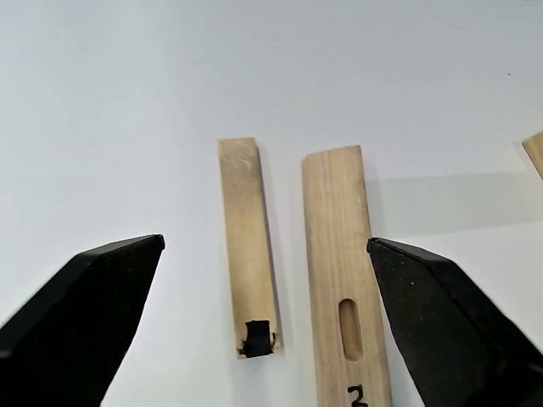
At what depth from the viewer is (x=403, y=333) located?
0.075 meters

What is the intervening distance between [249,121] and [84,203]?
12.1 cm

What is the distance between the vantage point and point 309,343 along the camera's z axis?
0.148m

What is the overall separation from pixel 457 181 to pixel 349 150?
0.086 m

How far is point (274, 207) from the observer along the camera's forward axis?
0.169 meters

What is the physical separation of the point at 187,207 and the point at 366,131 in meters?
0.138

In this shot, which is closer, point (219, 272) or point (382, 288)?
point (382, 288)

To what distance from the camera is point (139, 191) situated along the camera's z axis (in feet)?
0.555

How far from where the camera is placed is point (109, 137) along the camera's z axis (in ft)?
0.585

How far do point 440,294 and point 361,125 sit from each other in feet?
0.519

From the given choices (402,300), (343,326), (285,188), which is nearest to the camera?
(402,300)

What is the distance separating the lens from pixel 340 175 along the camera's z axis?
6.23 inches

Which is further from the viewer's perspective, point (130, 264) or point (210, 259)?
point (210, 259)

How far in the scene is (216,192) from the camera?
17.0cm

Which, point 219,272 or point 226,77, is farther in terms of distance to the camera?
point 226,77

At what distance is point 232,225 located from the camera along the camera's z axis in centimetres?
15.9

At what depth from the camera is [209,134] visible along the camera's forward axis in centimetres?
18.1

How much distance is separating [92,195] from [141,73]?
0.098m

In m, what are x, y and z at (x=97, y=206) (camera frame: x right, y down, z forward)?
(-0.112, -0.010, 0.166)

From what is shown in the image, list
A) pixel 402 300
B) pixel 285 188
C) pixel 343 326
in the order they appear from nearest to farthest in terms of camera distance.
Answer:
pixel 402 300 < pixel 343 326 < pixel 285 188

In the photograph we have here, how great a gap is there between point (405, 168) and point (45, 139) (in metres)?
0.251

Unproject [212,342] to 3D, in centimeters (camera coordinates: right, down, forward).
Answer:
(-3.3, 6.8, 14.5)

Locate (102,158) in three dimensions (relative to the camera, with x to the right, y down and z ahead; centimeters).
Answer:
(-11.4, -4.3, 17.5)
